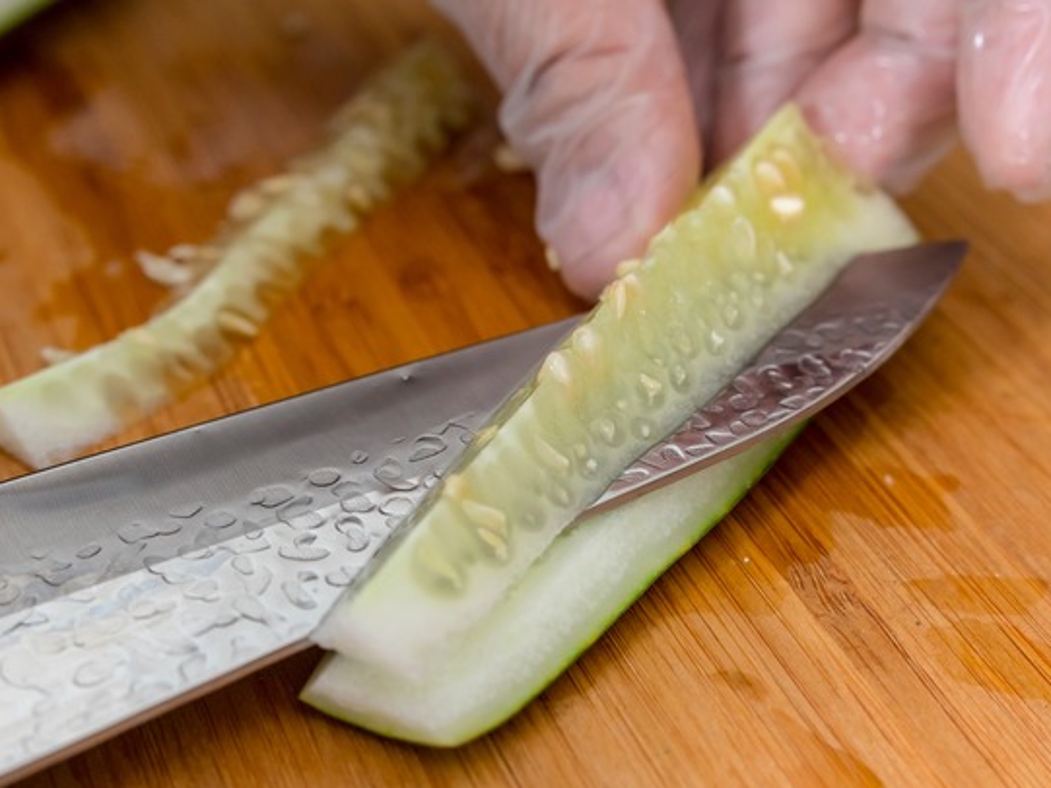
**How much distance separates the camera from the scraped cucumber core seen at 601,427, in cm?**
~22 centimeters

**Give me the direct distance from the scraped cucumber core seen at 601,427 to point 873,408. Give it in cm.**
~5 centimeters

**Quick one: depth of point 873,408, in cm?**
~25 centimeters

